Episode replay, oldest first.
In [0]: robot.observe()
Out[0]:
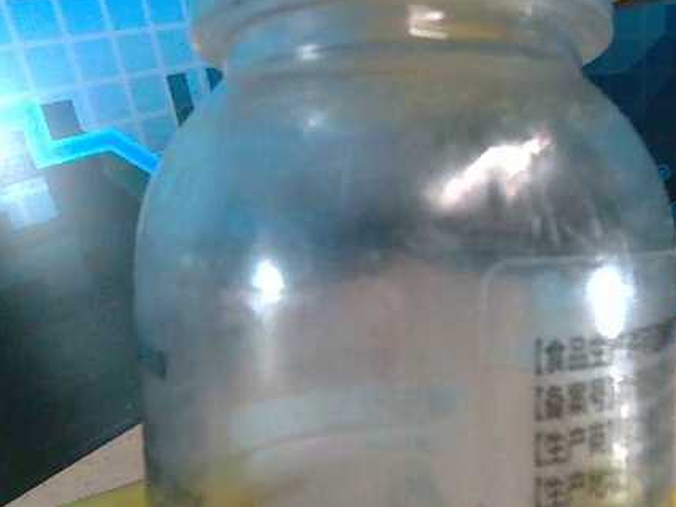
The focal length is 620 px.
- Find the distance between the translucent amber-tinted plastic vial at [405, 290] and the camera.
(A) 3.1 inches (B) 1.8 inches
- (B) 1.8 inches
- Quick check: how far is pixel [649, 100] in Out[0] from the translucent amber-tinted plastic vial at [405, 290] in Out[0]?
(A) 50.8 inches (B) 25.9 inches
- (B) 25.9 inches
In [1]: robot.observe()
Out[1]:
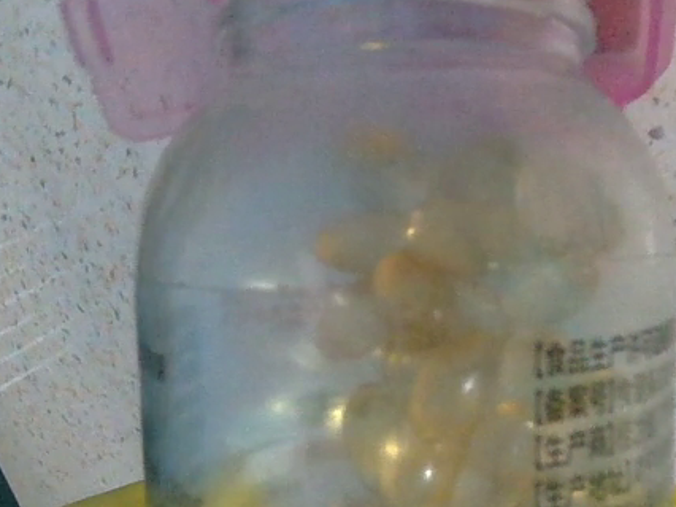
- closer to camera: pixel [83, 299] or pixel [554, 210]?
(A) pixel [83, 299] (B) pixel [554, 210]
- (B) pixel [554, 210]
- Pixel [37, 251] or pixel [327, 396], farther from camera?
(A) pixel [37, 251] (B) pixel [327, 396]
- (A) pixel [37, 251]
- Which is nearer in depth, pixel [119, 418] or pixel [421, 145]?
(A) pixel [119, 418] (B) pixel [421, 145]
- (B) pixel [421, 145]
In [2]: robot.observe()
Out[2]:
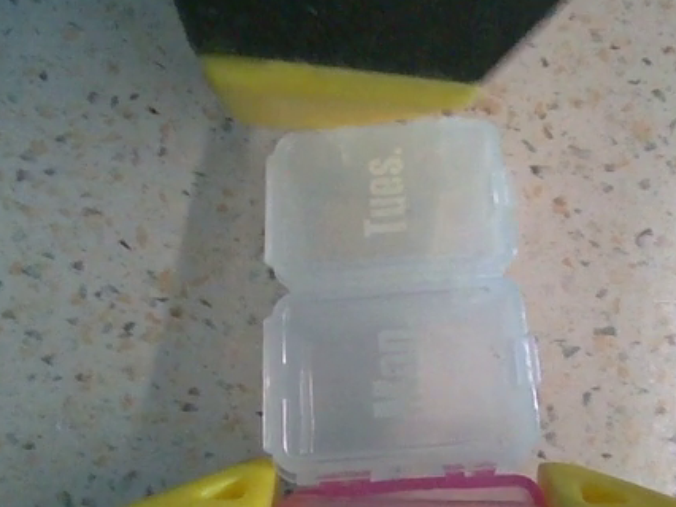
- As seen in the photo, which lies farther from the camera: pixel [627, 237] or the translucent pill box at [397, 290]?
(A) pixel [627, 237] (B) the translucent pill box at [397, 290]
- (A) pixel [627, 237]
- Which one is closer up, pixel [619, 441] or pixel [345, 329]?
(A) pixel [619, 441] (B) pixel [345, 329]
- (B) pixel [345, 329]
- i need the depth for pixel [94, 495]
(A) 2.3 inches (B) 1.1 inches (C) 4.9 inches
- (C) 4.9 inches
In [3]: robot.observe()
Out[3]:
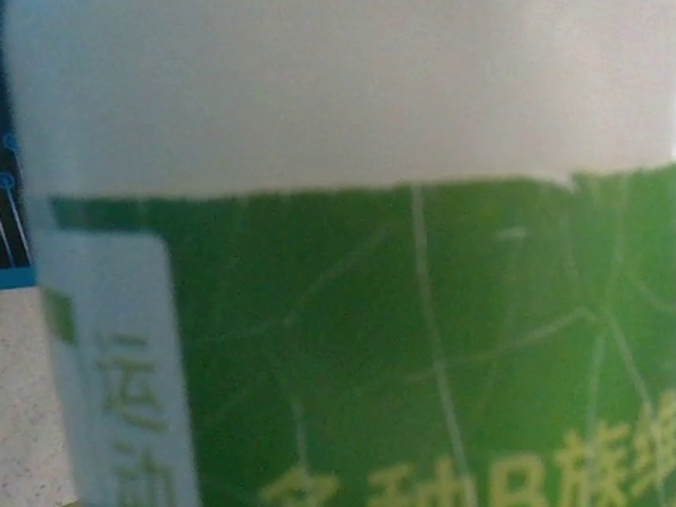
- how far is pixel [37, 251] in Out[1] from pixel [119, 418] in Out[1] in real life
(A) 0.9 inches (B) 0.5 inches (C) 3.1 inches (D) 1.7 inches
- (C) 3.1 inches
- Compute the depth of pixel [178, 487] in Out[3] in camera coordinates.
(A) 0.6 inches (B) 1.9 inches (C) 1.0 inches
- (B) 1.9 inches
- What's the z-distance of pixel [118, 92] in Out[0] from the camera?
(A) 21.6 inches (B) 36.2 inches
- (A) 21.6 inches
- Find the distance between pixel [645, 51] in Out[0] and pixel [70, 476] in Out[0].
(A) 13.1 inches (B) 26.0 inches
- (B) 26.0 inches
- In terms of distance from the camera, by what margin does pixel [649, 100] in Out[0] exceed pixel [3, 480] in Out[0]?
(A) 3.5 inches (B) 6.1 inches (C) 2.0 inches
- (A) 3.5 inches
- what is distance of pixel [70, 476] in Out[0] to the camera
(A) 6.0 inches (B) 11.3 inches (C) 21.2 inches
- (C) 21.2 inches
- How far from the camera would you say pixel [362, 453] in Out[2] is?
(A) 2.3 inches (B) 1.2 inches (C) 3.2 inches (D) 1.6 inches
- (C) 3.2 inches
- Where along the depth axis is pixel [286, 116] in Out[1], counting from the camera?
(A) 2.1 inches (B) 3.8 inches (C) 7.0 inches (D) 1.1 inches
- (A) 2.1 inches
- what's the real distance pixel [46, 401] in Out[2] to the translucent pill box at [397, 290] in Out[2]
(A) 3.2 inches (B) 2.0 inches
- (A) 3.2 inches
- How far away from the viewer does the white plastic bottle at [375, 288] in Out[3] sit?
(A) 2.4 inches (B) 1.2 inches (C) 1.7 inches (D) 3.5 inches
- (C) 1.7 inches
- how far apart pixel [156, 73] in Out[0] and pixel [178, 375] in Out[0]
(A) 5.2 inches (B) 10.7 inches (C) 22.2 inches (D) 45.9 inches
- (C) 22.2 inches
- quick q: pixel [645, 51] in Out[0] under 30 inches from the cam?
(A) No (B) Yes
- (B) Yes
